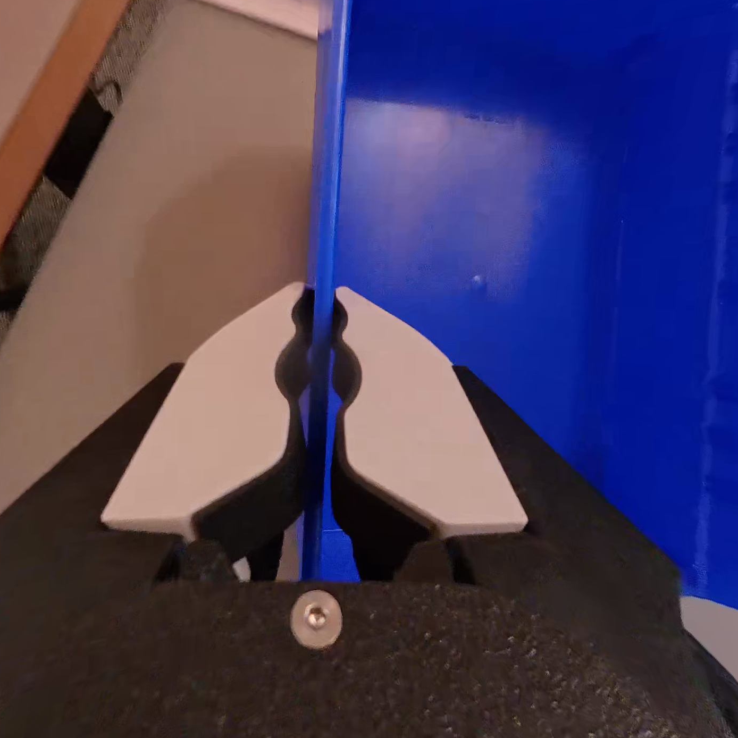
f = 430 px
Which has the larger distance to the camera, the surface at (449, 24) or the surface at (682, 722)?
The surface at (449, 24)
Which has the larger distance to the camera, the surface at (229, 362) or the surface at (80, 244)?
The surface at (80, 244)
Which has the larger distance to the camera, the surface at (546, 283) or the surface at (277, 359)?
The surface at (546, 283)
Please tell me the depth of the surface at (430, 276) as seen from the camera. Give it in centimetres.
21.1 centimeters
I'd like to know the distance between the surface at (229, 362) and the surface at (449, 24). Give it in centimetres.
20.9 centimeters
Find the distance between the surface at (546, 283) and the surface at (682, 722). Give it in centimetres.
20.2 centimeters
